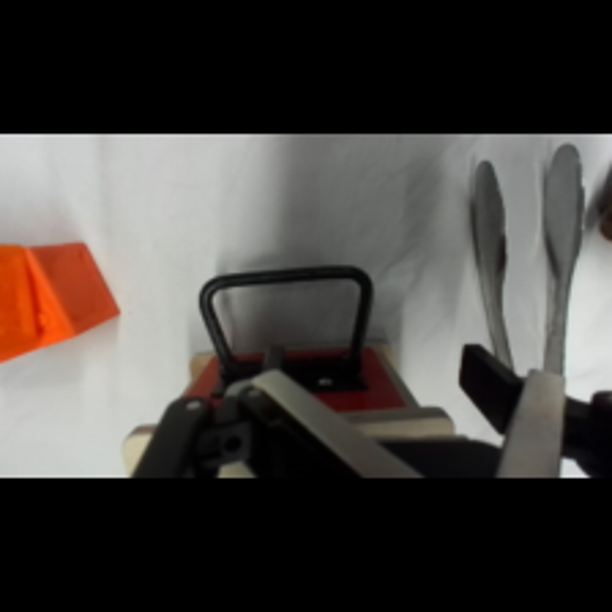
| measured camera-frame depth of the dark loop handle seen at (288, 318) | 25.1 cm |
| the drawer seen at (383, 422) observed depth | 14.3 cm |
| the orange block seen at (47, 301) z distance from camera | 19.4 cm |
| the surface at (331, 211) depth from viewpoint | 23.5 cm |
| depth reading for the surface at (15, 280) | 18.2 cm |
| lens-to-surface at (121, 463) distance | 27.4 cm |
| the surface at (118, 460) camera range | 27.3 cm |
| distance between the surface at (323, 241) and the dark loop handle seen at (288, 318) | 6.3 cm |
